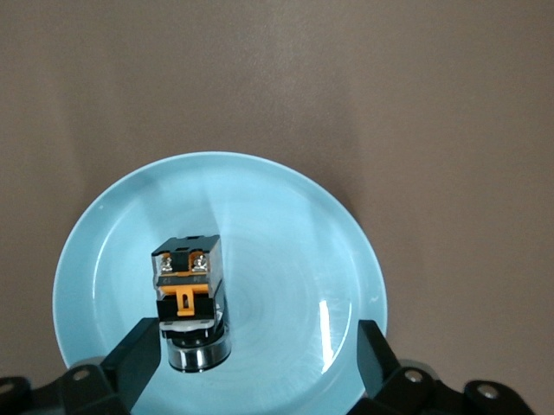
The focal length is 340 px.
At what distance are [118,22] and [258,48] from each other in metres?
0.077

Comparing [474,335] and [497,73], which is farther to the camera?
[474,335]

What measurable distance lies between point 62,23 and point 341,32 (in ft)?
0.494

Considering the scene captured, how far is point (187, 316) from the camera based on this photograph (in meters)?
0.170

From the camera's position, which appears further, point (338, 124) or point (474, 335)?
point (474, 335)

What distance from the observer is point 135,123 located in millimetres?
188

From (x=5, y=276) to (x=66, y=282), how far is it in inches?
1.97

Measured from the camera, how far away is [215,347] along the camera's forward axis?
0.177m

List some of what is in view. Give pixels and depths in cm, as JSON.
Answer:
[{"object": "tiny black orange switch", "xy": [188, 295], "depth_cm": 16.8}]

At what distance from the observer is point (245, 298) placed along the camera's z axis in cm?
20.1

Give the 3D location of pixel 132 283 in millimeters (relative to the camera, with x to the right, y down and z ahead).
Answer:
(-88, 43, 199)

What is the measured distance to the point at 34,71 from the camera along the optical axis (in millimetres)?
184

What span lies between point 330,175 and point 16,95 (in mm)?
182

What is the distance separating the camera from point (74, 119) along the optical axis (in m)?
0.188

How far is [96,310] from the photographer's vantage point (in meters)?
0.199

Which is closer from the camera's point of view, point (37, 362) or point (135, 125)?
point (135, 125)

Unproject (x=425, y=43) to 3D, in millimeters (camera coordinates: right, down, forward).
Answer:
(79, -91, 181)

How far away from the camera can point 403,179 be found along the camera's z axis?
19.3 centimetres
